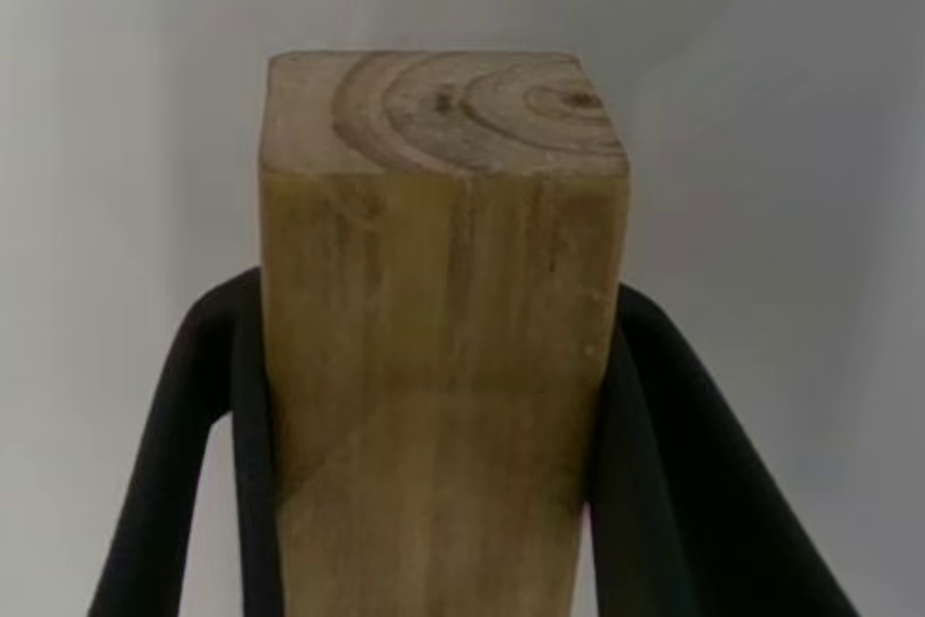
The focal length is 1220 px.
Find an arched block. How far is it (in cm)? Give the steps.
Pixel: (441, 387)
Endpoints: (269, 378), (602, 378)
Apparent span = 602 - 269 = 333 px
True span ≈ 2.7 cm
Distance = focal length × true span / apparent span = 1220 × 2.7 / 333 = 9.9 cm
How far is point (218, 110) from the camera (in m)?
0.14
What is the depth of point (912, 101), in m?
0.14
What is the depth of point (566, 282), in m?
0.10
